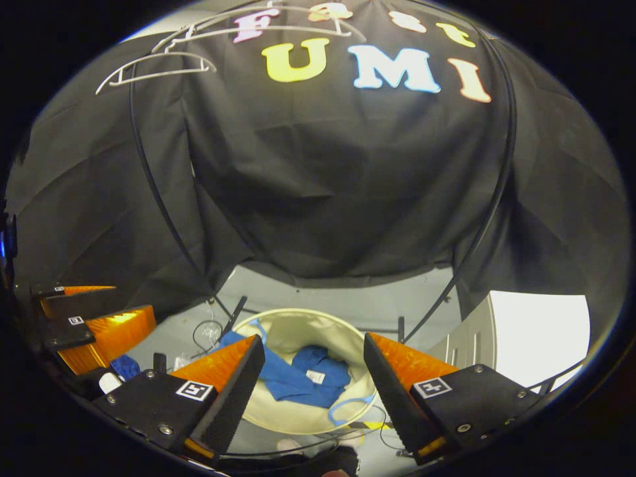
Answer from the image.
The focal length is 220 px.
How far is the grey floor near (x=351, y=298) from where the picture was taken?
1.154 m

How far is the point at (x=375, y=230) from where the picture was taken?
1.019 m

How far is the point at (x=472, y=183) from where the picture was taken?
0.792 m

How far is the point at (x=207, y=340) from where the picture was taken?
0.947 m

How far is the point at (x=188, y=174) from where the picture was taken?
0.872 m

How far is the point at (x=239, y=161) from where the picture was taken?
0.828 m

